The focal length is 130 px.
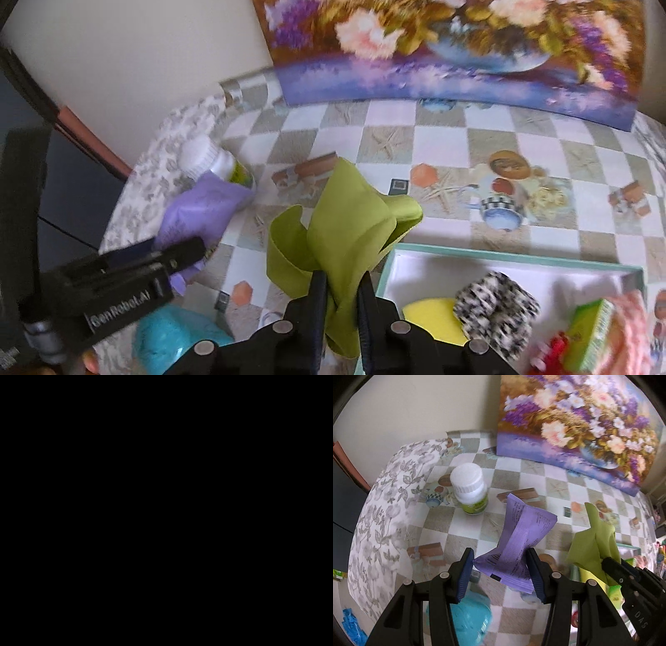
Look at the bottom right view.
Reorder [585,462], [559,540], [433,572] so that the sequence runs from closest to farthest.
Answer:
[433,572] < [559,540] < [585,462]

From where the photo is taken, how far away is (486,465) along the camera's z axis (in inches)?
12.69

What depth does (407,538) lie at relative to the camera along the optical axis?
0.796 ft

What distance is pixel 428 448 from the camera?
1.207ft

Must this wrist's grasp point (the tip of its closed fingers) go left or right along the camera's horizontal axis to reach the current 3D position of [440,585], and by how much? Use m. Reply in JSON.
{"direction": "left", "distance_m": 0.036}

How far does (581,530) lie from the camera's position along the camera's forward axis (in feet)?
0.828

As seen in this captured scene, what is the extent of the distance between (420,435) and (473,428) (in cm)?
24.0

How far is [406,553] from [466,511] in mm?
175

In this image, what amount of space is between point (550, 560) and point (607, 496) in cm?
29.1

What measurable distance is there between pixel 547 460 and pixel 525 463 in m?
0.066

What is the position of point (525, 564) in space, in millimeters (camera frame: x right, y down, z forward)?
(23, 41, 107)

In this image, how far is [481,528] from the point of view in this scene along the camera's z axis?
256mm

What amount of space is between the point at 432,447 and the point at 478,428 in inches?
6.97

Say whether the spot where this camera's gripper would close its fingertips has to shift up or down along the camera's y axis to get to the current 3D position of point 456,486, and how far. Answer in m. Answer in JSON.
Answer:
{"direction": "up", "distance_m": 0.081}

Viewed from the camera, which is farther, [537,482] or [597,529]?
[537,482]

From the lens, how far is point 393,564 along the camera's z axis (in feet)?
0.705

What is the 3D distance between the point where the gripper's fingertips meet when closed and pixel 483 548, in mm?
116

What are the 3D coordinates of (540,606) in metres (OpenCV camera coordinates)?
(0.081, 0.171, 0.194)

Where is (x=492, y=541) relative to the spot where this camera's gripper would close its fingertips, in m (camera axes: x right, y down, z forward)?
(-0.012, 0.010, 0.115)

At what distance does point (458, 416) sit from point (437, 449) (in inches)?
5.51

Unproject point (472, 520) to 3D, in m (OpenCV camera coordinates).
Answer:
(-0.055, 0.005, 0.262)

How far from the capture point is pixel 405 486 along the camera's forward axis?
0.302m

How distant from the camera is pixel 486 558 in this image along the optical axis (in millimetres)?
104

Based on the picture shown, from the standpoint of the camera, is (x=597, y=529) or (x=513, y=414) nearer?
(x=597, y=529)

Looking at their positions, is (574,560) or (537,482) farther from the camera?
(537,482)

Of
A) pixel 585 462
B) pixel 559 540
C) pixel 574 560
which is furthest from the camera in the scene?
pixel 585 462

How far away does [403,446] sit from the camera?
0.398 m
